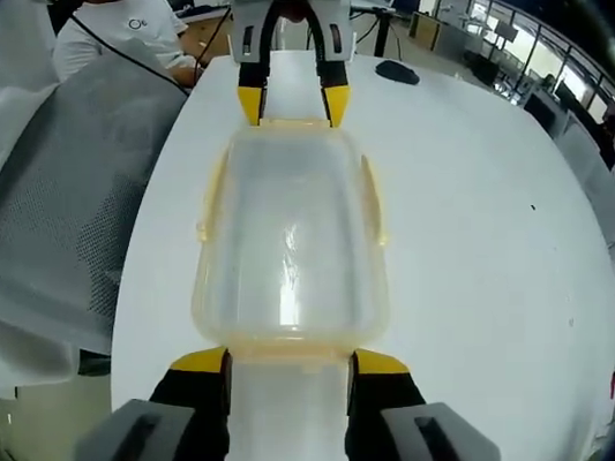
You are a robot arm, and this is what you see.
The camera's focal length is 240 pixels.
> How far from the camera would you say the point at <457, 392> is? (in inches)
6.1 inches
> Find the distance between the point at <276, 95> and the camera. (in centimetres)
35.8 centimetres
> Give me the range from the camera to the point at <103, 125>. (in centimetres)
21.0 centimetres
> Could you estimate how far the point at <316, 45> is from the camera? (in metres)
0.160 metres
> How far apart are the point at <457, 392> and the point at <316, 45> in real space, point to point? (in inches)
13.0 inches
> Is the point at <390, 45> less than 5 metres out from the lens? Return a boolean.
True
